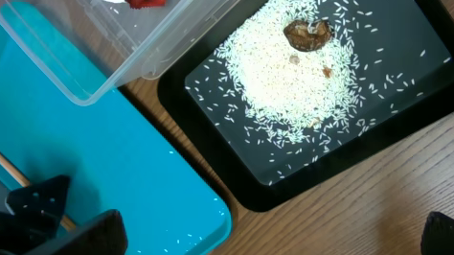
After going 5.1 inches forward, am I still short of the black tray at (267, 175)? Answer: yes
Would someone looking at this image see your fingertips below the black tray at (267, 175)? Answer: yes
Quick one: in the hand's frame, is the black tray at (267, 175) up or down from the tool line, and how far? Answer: down by 6.0 inches
